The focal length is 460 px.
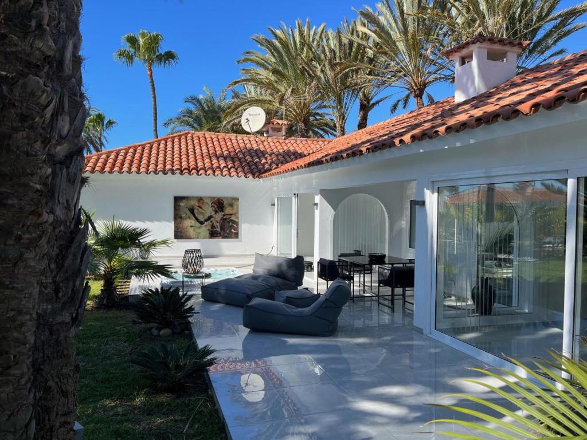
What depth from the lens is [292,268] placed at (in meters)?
11.1

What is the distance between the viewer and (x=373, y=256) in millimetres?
11484

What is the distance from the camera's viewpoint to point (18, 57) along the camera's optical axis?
1937 millimetres

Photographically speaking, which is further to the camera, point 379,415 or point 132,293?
point 132,293

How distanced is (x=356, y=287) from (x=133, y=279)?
6614 mm

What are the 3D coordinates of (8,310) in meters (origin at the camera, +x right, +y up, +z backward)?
(-1.28, -0.41, -2.07)

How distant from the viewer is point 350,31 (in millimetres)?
22828

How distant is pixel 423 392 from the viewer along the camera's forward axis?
5332mm

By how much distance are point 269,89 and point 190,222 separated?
10909 millimetres

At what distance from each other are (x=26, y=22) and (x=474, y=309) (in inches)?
258

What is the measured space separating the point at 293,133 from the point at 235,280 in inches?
858

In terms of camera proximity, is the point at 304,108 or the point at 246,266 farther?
the point at 304,108

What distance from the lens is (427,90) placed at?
2173 centimetres

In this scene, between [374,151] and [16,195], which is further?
[374,151]

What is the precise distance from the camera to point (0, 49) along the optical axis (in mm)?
1905

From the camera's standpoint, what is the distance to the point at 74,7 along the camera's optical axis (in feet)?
8.27

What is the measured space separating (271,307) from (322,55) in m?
18.4

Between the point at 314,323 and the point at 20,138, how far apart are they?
20.6 feet

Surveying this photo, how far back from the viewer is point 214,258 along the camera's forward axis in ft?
57.6

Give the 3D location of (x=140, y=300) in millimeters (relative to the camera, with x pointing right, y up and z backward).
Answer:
(-2981, -1572, -8977)

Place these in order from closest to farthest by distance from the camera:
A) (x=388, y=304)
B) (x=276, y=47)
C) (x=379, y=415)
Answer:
(x=379, y=415)
(x=388, y=304)
(x=276, y=47)

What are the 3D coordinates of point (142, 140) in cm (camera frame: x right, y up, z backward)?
(-665, 349, -2025)

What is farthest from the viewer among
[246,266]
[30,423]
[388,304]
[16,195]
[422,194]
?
[246,266]
